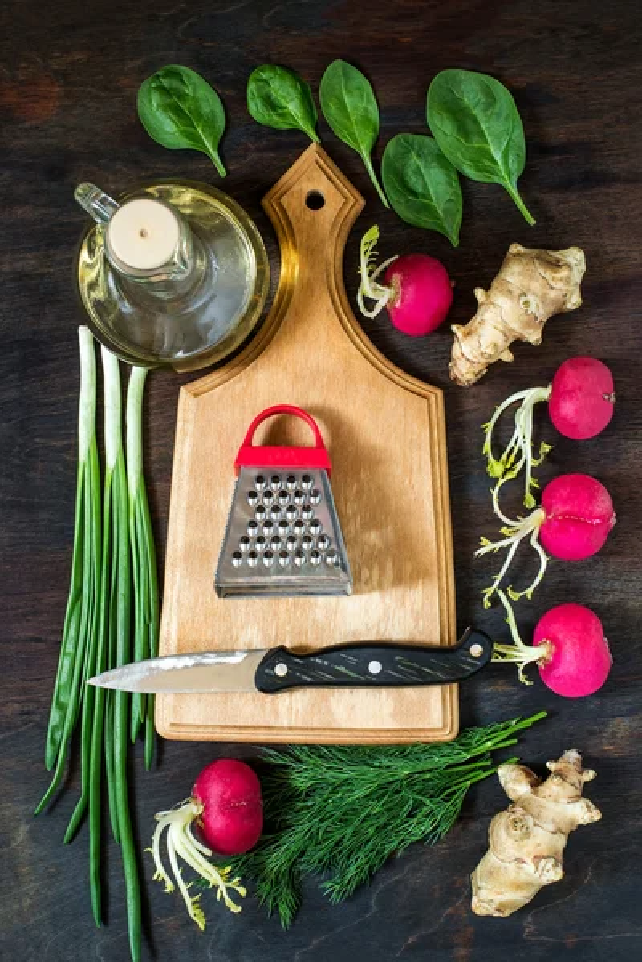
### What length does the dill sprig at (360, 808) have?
17.6 centimeters or so.

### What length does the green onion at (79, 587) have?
25.3 centimeters or so.

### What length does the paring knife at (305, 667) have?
19.8 centimeters or so.

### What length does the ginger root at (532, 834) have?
9.3 centimeters or so.

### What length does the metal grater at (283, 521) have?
9.5 centimeters or so.

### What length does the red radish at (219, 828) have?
8.0 centimeters or so.

